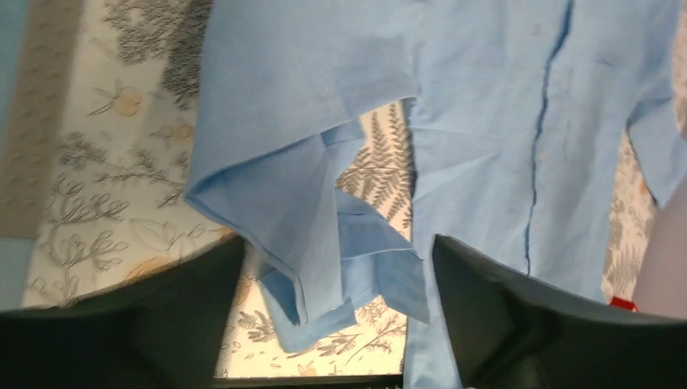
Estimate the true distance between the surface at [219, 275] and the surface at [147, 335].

I get 4.1 centimeters.

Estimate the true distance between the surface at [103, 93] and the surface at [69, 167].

I get 4.0 centimeters.

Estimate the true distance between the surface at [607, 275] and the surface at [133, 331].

I get 72.8 centimeters.

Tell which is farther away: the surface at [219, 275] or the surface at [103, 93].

Farther: the surface at [103, 93]

